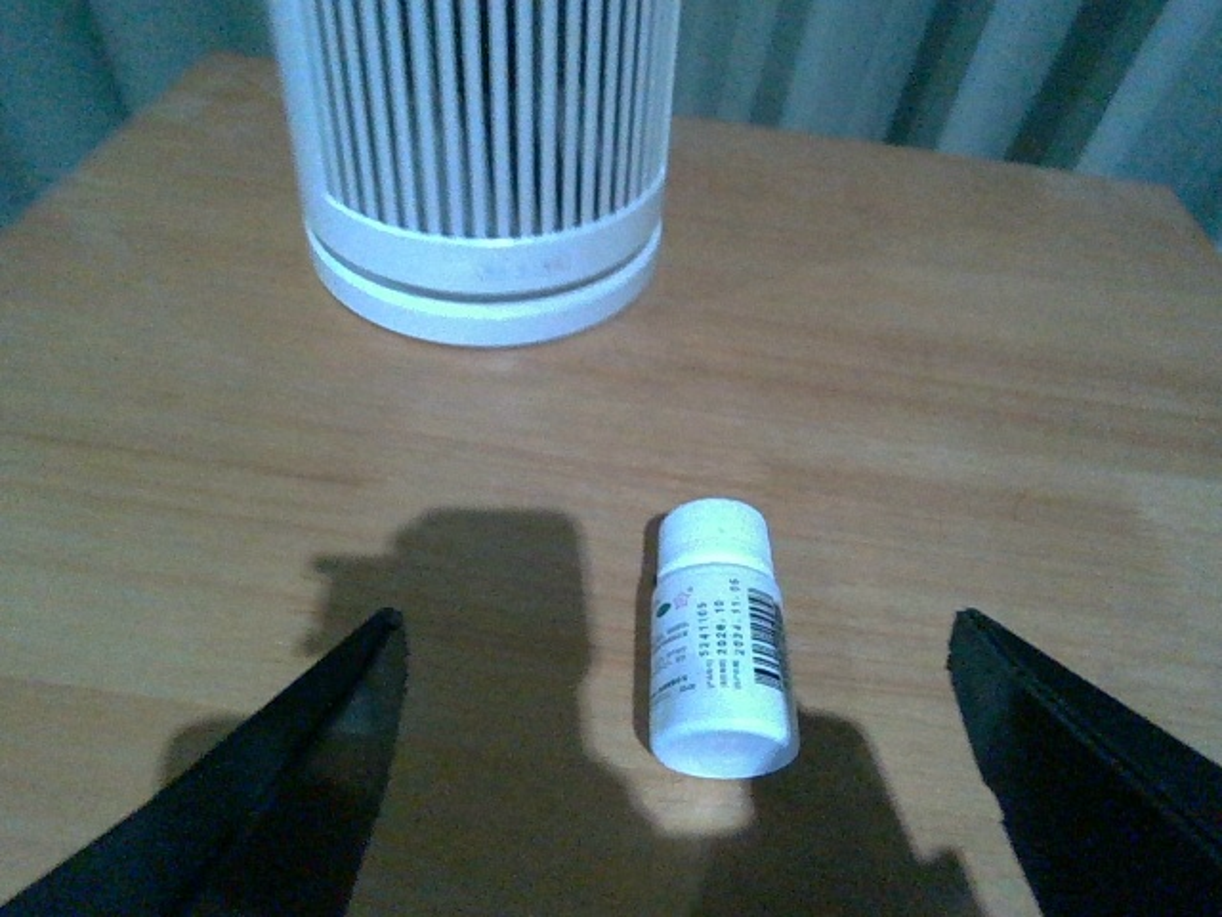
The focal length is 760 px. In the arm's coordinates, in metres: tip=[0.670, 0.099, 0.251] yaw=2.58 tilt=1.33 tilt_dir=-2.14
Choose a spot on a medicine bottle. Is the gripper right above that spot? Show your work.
Medicine bottle: pixel (722, 717)
Spot straight below the gripper: (629, 839)
Error right in the image ≈ 0.015 m
Error up in the image ≈ 0.013 m
Image right, in the arm's axes = (cos(yaw), sin(yaw)) = (cos(2.58), sin(2.58)) = (-0.846, 0.533)
Image up, in the arm's axes = (-sin(yaw), cos(yaw)) = (-0.533, -0.846)
Move = error right × image right + error up × image up = 0.015 × (-0.846, 0.533) + 0.013 × (-0.533, -0.846) = (-0.020, -0.003) m
New position = tip + move = (0.670, 0.099) + (-0.020, -0.003) = (0.650, 0.096) m
Distance to move = √((-0.020)² + (-0.003)²) = 0.02022 m
Lined up (within 0.02 m)? 0.02022 ≥ 0.02, so no
